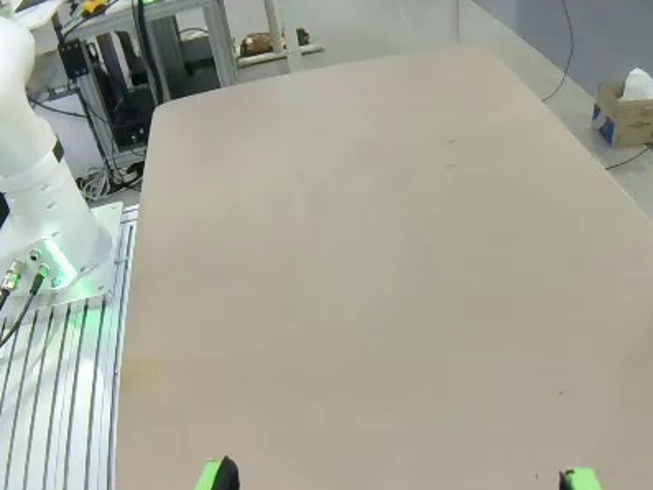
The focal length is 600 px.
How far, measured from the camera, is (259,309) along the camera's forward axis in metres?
0.59

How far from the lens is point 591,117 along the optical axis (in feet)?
7.99

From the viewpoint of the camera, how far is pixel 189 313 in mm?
605

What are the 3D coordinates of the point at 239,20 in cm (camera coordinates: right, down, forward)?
(-58.9, -150.2, 371.6)

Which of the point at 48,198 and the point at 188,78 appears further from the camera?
the point at 188,78

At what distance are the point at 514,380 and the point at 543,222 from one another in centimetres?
22.4

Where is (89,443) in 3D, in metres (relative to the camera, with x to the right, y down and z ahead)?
(-0.293, 0.237, 0.651)

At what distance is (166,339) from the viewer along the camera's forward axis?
22.88 inches

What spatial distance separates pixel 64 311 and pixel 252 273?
1.258 ft

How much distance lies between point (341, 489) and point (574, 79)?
2.83 m

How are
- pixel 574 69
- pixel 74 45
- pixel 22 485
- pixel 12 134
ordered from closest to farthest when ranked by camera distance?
pixel 22 485 < pixel 12 134 < pixel 74 45 < pixel 574 69

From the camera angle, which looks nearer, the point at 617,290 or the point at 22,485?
the point at 617,290

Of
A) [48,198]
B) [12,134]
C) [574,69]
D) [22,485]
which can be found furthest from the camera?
[574,69]

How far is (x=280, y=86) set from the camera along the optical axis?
3.231 feet

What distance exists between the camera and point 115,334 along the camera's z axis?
0.78 m

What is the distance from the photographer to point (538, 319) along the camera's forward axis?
53.2cm

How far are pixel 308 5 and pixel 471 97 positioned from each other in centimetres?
355.2

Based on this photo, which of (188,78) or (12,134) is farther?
(188,78)

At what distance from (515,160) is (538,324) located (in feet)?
0.92

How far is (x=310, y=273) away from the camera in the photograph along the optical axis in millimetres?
624

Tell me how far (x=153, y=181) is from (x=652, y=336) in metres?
0.66

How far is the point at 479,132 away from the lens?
79.6 centimetres

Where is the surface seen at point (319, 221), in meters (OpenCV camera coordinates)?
(-0.008, -0.028, 0.689)
